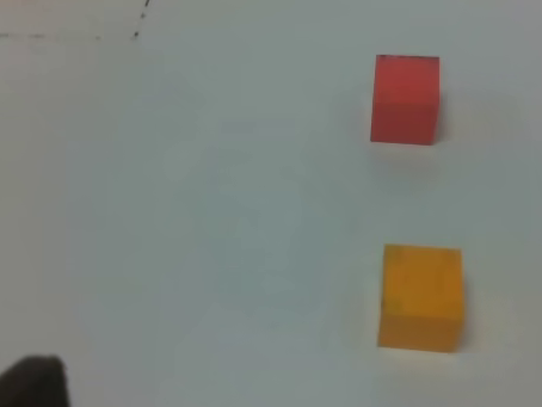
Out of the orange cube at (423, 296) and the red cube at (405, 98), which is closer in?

The closer one is the orange cube.

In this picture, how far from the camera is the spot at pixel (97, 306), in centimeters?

Maybe 39.6 cm.

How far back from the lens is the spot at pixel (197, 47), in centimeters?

I'd estimate 52.6 cm.

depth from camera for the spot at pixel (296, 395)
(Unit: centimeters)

Somewhere near 36.2 cm.

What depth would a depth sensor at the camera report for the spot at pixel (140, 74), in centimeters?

Its depth is about 51.1 cm.

